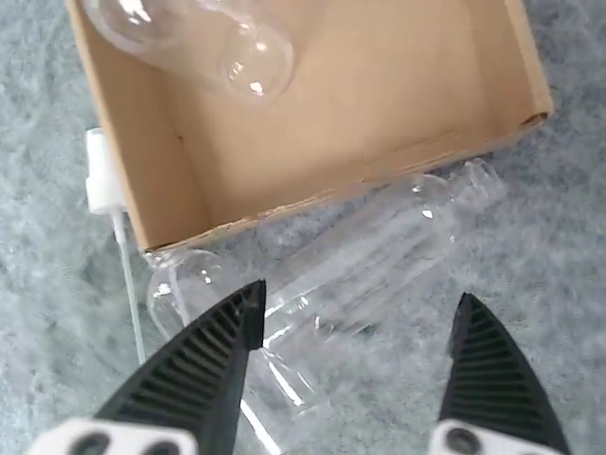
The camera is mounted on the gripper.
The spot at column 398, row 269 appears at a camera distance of 7.9 inches.
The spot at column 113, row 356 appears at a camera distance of 9.6 inches.
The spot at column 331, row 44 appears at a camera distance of 8.2 inches.
